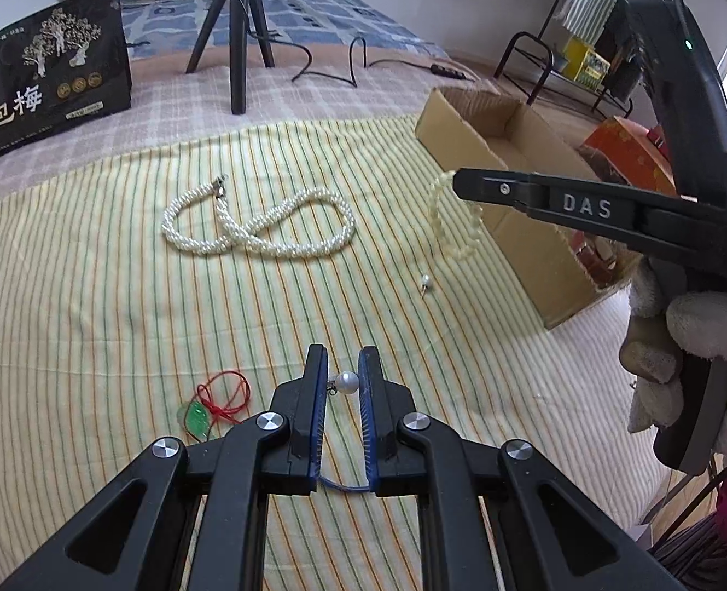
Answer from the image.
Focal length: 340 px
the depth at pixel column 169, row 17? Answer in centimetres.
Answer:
47 centimetres.
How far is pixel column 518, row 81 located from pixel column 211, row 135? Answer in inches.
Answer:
85 inches.
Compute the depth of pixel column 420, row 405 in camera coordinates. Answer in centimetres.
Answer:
20 centimetres.
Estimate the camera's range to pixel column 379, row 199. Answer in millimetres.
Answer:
271 millimetres.
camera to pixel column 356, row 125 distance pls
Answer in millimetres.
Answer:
322 millimetres.
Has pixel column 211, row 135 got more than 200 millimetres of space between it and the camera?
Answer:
Yep.
